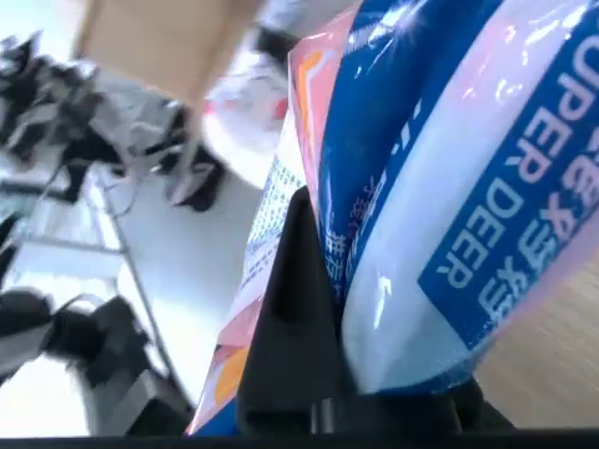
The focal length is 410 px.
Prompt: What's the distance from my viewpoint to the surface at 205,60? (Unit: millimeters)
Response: Roughly 929mm

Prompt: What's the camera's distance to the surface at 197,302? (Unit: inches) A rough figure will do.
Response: Roughly 85in

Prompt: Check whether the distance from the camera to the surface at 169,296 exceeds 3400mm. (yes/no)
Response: No

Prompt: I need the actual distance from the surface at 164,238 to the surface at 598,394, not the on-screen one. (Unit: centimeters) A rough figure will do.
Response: Roughly 264cm

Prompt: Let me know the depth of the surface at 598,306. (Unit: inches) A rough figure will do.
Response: Roughly 12in

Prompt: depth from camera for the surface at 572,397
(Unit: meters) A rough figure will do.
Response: Roughly 0.31m

